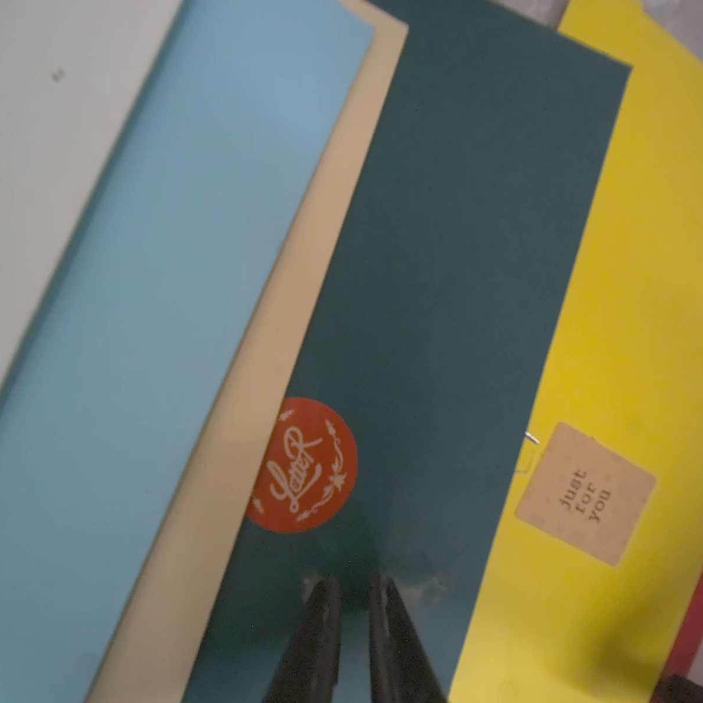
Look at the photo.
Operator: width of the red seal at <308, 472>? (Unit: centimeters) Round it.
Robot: 2
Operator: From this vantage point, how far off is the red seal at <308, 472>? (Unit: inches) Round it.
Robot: 4
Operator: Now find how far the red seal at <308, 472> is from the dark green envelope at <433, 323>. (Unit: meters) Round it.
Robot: 0.04
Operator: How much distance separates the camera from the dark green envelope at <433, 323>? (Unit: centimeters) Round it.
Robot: 10
